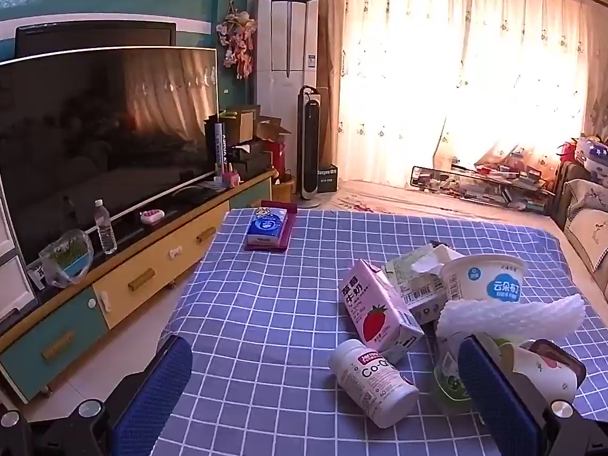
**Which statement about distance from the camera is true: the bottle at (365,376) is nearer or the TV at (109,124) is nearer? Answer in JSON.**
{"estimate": "the bottle is nearer"}

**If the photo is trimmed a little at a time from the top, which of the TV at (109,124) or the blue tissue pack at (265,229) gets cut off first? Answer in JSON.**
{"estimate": "the TV"}

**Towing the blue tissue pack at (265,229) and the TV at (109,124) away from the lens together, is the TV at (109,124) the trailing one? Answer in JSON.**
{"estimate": "no"}

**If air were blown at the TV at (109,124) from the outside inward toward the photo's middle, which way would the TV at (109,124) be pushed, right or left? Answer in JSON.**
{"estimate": "right"}

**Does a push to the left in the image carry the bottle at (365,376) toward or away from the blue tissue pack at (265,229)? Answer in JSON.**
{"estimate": "toward"}

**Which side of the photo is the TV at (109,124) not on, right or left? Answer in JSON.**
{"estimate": "right"}

